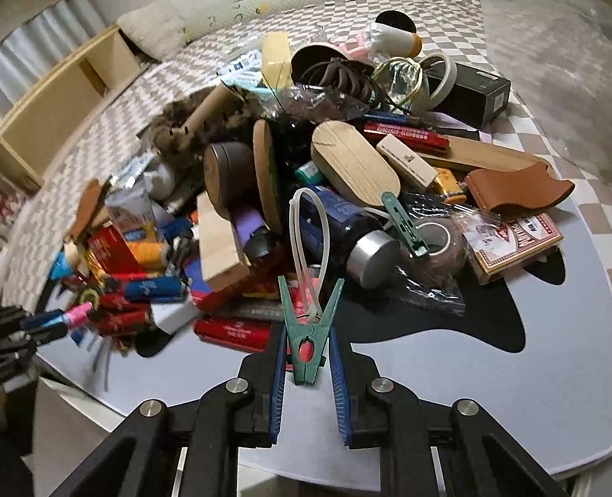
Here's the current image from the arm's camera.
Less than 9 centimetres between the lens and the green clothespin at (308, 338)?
No.
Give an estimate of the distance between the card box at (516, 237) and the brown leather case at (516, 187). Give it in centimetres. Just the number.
4.4
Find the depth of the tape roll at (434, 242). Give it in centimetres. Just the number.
17.6
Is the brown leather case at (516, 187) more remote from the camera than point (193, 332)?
No.
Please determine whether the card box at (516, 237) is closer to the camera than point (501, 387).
No.
